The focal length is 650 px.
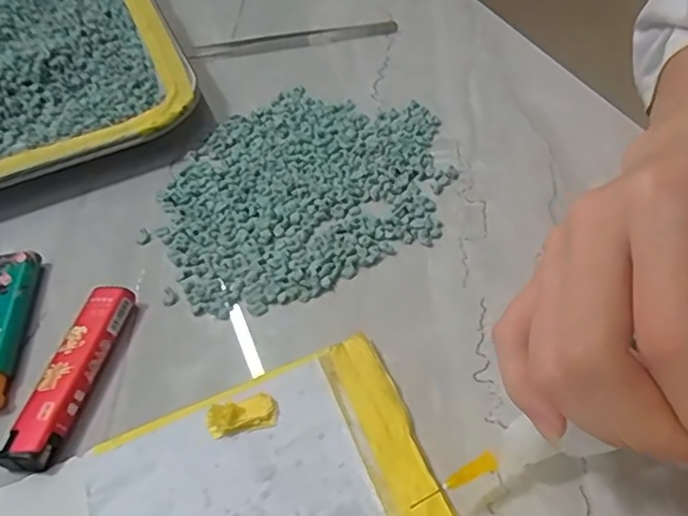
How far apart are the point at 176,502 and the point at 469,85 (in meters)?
0.27

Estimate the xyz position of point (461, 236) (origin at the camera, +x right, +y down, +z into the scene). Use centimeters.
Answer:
(5.5, -1.0, 29.6)

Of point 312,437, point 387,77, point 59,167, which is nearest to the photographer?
point 312,437

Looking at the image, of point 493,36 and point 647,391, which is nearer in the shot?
point 647,391

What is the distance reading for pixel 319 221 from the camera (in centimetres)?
31.3

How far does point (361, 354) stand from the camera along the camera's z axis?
254mm

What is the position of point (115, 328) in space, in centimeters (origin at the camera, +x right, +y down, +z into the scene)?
(-9.2, 2.9, 27.9)

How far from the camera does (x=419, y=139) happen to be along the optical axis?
34.5cm

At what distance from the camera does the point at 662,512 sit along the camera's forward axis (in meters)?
0.20

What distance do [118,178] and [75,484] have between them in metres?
0.17

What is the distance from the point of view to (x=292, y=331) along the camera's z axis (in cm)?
27.1

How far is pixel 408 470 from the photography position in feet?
0.72

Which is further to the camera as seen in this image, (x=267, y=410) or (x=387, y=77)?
(x=387, y=77)

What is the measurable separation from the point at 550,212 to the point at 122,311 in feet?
0.64

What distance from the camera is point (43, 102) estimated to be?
404mm

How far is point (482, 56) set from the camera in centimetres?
40.4

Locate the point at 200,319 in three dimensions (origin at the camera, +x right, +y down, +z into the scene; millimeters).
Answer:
(-60, 26, 285)

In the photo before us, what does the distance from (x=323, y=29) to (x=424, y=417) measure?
0.965 ft

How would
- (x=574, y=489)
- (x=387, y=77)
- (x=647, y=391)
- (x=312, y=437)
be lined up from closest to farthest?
1. (x=647, y=391)
2. (x=574, y=489)
3. (x=312, y=437)
4. (x=387, y=77)

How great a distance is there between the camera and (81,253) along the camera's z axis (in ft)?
1.06

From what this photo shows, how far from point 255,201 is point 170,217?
42 millimetres

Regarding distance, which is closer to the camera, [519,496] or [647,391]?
[647,391]

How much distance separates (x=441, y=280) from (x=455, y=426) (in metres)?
0.07
